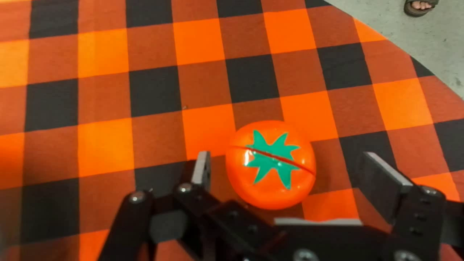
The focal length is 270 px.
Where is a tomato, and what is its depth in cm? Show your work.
Pixel: (269, 153)
Endpoints: (226, 165), (315, 165)
Size in the image = 315 - 226 = 89 px
Physical size ≈ 5.7 cm
Depth = focal length · physical size / size in the image = 270 · 5.7 / 89 = 17.3 cm
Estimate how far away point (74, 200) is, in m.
0.195
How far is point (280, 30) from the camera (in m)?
0.234
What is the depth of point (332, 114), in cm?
21.7
